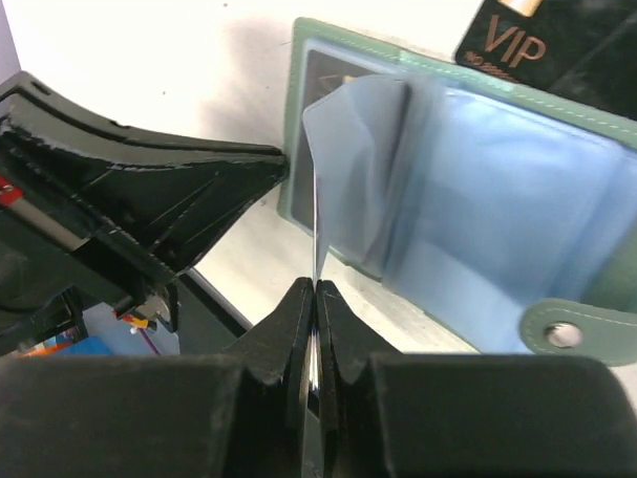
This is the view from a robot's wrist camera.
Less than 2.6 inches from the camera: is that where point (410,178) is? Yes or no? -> no
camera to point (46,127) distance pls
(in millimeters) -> 150 millimeters
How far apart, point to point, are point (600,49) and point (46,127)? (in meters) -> 0.182 meters
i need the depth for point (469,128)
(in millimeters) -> 138 millimeters
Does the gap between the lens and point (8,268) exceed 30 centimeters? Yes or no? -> no
